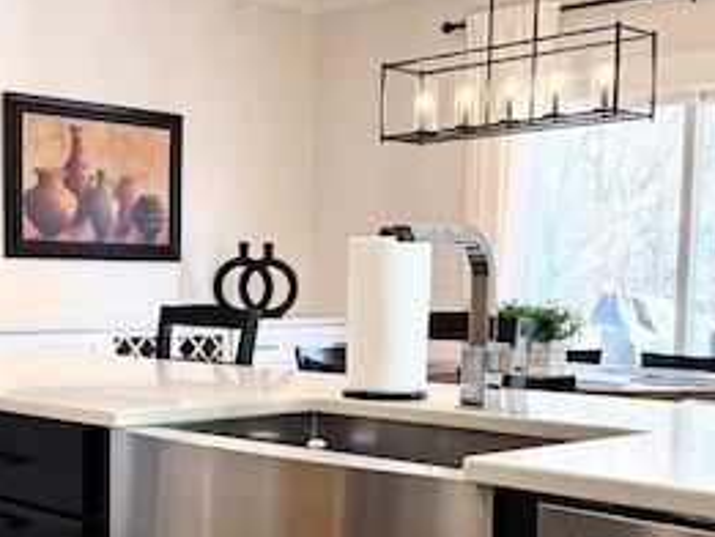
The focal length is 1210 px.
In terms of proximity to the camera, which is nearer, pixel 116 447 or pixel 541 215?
pixel 116 447

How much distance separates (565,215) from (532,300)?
1.40 ft

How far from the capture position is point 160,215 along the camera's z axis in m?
6.07

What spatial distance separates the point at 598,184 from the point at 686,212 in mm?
459

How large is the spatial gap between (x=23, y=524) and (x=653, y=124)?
4182mm

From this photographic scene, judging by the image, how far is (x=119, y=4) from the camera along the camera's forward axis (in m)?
5.96

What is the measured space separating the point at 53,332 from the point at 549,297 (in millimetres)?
2359

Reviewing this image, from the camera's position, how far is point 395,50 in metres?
6.51

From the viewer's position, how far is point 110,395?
215cm

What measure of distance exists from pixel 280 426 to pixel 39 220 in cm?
368

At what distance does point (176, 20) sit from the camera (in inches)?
245

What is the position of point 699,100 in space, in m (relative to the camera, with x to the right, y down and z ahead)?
(1.47, -0.72, 5.46)

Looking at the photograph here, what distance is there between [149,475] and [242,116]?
482 centimetres

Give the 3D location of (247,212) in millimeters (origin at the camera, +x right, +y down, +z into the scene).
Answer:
(-592, -295, 6543)

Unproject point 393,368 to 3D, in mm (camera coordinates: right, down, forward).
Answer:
(61, 176, 2124)

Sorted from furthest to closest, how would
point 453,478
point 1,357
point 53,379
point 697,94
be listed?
point 697,94 > point 1,357 > point 53,379 > point 453,478

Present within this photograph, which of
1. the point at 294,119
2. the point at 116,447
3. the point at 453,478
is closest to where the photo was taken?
the point at 453,478

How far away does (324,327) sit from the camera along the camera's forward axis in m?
6.05

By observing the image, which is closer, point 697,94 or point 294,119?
point 697,94

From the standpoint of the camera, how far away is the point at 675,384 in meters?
3.81

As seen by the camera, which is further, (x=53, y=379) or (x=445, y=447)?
(x=53, y=379)

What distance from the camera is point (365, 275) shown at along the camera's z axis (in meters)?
2.18

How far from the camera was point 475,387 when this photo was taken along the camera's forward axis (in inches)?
81.6
